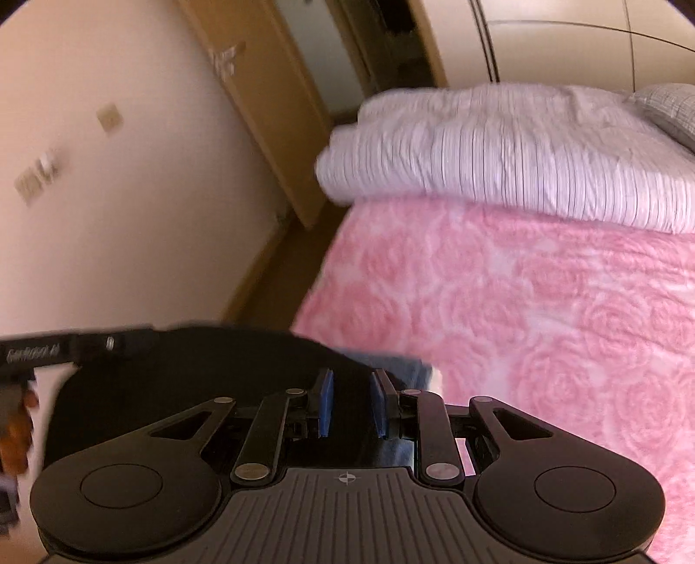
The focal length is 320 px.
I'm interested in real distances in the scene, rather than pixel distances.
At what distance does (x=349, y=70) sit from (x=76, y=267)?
2.264 metres

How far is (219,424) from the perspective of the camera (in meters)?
0.075

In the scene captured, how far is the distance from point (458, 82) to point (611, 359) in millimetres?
1625

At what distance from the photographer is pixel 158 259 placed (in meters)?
1.107

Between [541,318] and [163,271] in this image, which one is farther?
[163,271]

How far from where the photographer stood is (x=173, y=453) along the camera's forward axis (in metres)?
0.058

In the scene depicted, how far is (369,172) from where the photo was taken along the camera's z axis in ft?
2.028

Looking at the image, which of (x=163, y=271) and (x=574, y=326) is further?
(x=163, y=271)

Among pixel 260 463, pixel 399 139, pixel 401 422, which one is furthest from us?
pixel 399 139

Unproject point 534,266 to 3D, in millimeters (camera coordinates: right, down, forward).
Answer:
(300, -55, 456)

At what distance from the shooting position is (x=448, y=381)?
38.8 centimetres

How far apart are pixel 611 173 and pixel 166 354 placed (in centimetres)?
63.8

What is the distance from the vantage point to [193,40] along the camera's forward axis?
1.031m

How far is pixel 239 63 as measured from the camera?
112.6cm

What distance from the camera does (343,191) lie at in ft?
2.254

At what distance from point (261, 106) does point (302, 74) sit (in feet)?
1.657

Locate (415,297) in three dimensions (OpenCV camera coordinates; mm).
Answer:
(106, -4, 486)

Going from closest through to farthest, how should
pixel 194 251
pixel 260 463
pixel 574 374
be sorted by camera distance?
pixel 260 463
pixel 574 374
pixel 194 251

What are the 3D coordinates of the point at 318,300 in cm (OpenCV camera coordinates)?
(-4.4, 0.1, 53.7)

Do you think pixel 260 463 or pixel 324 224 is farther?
pixel 324 224

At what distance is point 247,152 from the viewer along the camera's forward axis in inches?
57.82

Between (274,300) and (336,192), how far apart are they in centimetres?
73.9

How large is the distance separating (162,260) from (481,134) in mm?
1149
